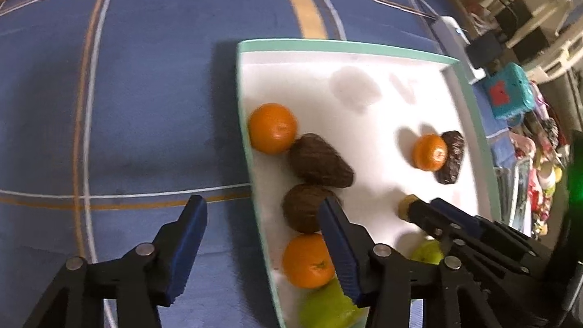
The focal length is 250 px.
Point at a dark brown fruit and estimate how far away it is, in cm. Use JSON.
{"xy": [316, 162], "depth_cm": 16.3}
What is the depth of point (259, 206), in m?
0.15
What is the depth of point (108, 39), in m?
0.19
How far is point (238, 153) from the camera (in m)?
0.18
